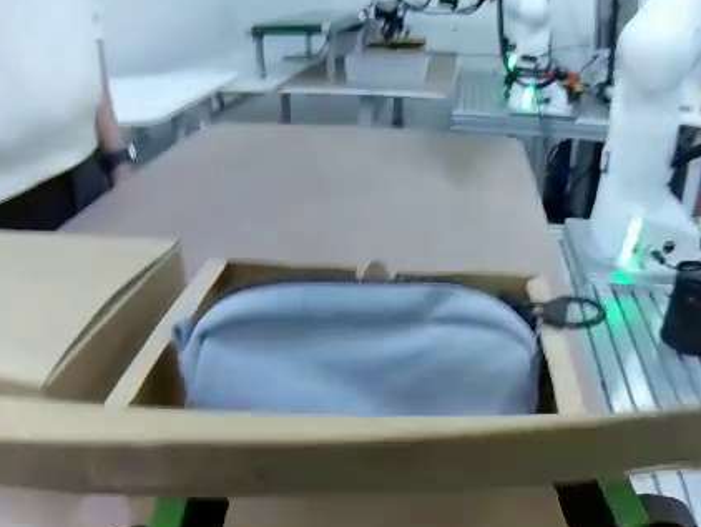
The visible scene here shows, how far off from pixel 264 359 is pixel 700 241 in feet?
2.660

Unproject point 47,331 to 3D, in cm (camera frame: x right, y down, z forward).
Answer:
(-18.4, 4.0, 33.3)

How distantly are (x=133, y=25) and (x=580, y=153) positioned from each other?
2.105 m

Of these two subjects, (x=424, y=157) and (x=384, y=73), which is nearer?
(x=424, y=157)

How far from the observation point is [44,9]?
2.128ft

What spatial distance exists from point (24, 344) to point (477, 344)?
0.268 meters

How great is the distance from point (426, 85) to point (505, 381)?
5.717 ft

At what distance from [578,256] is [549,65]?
121.4 cm

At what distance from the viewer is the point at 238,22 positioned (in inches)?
135.01

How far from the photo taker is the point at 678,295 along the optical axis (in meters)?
0.696

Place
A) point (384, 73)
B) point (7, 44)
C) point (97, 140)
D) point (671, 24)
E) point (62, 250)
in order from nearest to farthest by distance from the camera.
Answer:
point (62, 250) < point (7, 44) < point (671, 24) < point (97, 140) < point (384, 73)

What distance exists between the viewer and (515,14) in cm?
170.1

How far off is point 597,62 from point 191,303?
93.11 inches

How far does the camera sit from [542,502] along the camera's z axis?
0.875 feet

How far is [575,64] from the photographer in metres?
2.229

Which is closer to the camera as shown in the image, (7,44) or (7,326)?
(7,326)

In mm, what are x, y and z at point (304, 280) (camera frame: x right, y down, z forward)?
(-33, 12, 436)

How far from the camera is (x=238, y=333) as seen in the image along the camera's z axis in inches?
12.85

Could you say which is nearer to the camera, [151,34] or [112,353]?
[112,353]

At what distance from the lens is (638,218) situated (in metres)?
0.833

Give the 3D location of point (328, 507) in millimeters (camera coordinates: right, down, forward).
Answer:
(-12, 123, 287)

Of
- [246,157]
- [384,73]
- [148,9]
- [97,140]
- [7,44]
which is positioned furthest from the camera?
[148,9]

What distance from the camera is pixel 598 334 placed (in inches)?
28.94
